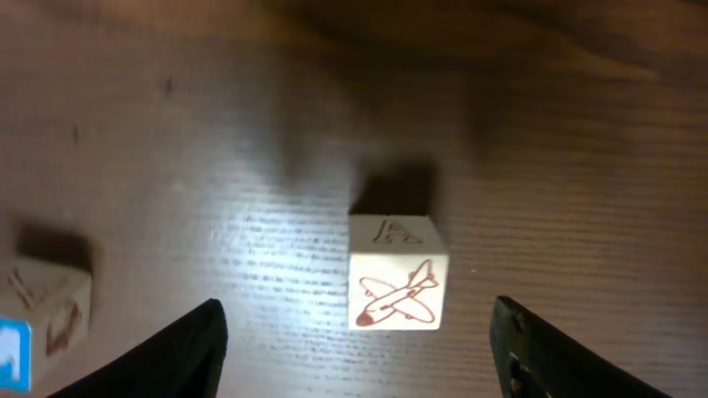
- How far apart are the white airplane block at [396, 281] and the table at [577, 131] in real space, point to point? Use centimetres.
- Around 8.4 cm
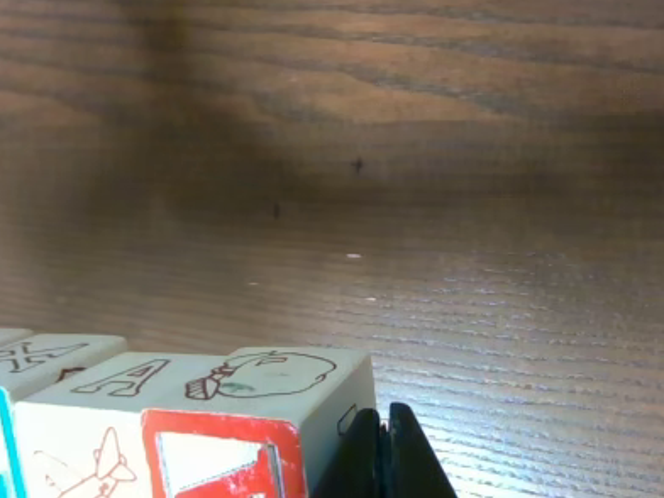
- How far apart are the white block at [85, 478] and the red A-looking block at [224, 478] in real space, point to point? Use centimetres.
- Around 2.8 cm
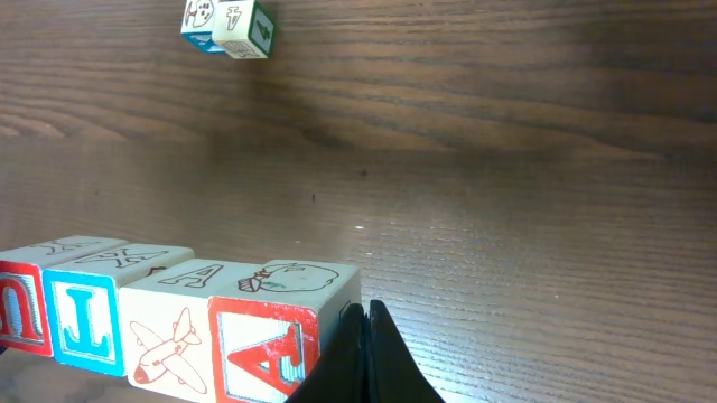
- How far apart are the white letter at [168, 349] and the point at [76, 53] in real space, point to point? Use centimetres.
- Around 36.5 cm
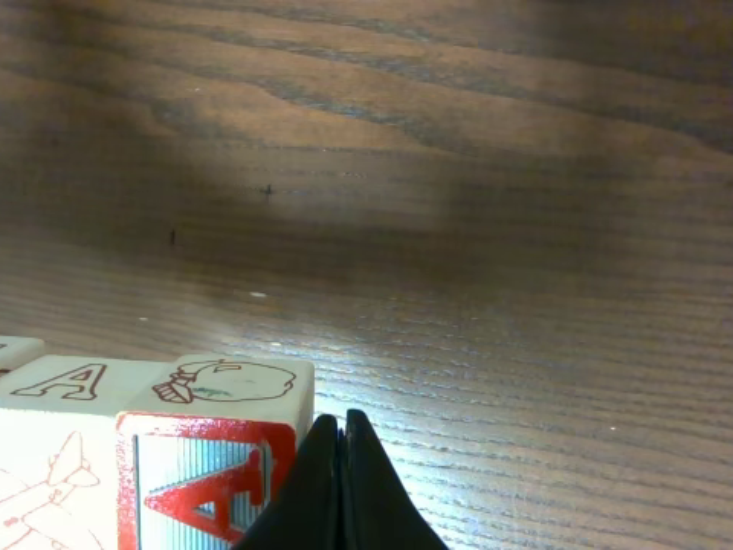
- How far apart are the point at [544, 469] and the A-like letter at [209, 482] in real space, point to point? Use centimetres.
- Around 11.2 cm
